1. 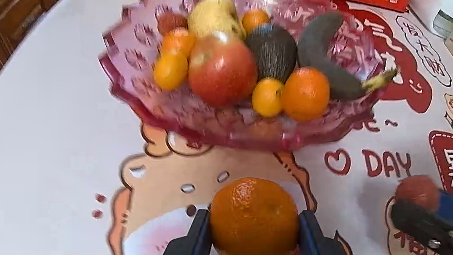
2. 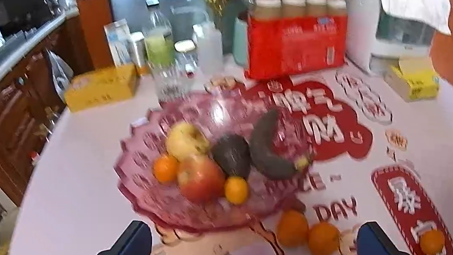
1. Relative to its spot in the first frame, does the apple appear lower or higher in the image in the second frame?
Lower.
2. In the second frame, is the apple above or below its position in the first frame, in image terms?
Below.
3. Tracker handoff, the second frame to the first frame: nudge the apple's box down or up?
Up.
